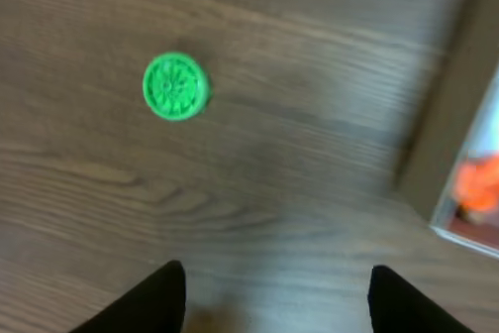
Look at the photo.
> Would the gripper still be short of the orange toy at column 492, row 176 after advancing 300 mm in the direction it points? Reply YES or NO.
NO
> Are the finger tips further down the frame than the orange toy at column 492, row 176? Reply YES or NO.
YES
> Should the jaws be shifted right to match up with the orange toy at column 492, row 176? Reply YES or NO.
YES
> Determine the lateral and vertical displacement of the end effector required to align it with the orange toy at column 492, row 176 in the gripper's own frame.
137 mm right, then 26 mm down
